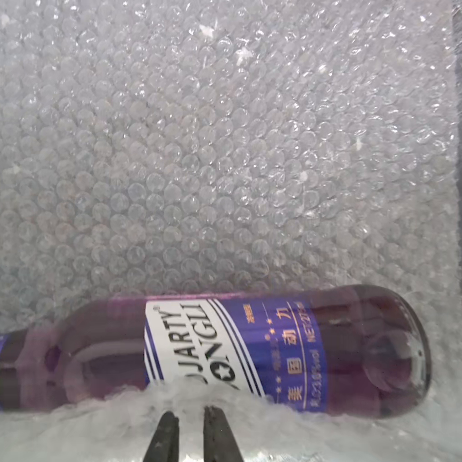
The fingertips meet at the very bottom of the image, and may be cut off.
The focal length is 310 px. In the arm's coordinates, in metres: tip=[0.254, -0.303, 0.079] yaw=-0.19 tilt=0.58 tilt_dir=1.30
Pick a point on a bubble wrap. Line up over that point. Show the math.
Bubble wrap: at (159, 165)
Spot straight below the gripper: (184, 379)
Error right in the picture ~ -0.013 m
Error up in the picture ~ 0.106 m
Picture right, in the arm's axes = (cos(yaw), sin(yaw)) = (cos(-0.19), sin(-0.19)) = (0.982, -0.189)
Picture up, in the arm's axes = (-sin(yaw), cos(yaw)) = (0.189, 0.982)
Move = error right * picture right + error up * picture up = -0.013 * (0.982, -0.189) + 0.106 * (0.189, 0.982) = (0.007, 0.107) m
Goal = tip + move = (0.254, -0.303) + (0.007, 0.107) = (0.261, -0.196) m
Length of the move = sqrt(0.007**2 + 0.107**2) = 0.107 m
Lined up before the move (within 0.02 m)? 0.107 >= 0.02, so no
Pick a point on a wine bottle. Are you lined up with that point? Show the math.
Wine bottle: at (228, 349)
Spot straight below the gripper: (184, 379)
Error right in the picture ~ 0.013 m
Error up in the picture ~ 0.024 m
Picture right, in the arm's axes = (cos(yaw), sin(yaw)) = (cos(-0.19), sin(-0.19)) = (0.982, -0.189)
Picture up, in the arm's axes = (-sin(yaw), cos(yaw)) = (0.189, 0.982)
Move = error right * picture right + error up * picture up = 0.013 * (0.982, -0.189) + 0.024 * (0.189, 0.982) = (0.017, 0.021) m
Goal = tip + move = (0.254, -0.303) + (0.017, 0.021) = (0.271, -0.282) m
Length of the move = sqrt(0.017**2 + 0.021**2) = 0.027 m
Lined up (within 0.02 m)? 0.027 >= 0.02, so no
